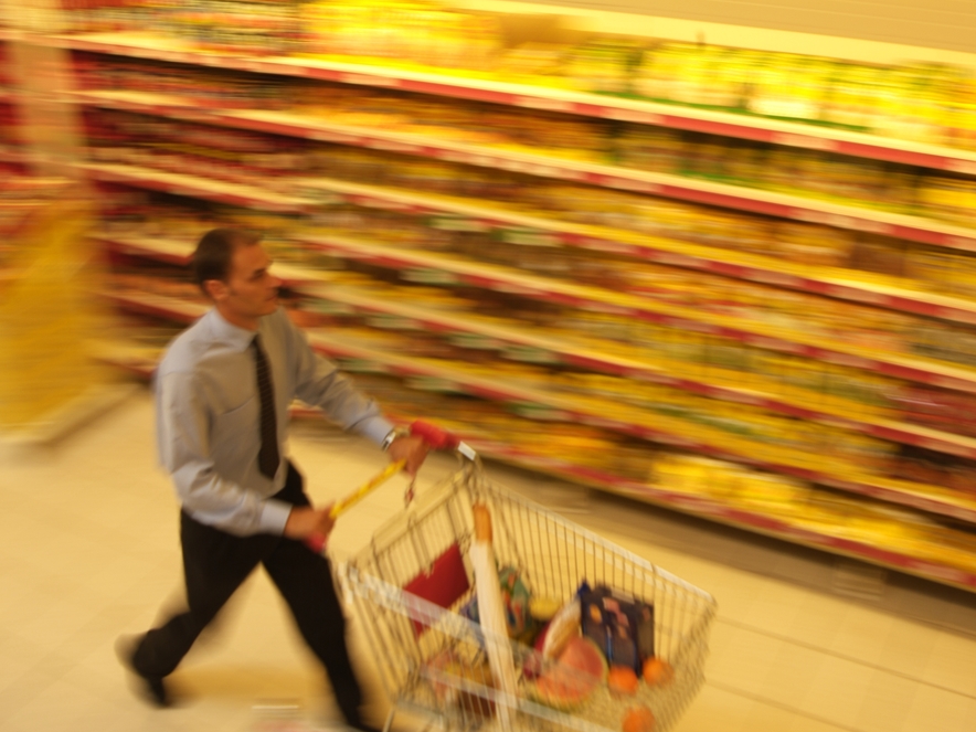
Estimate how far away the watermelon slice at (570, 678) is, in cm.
202.1
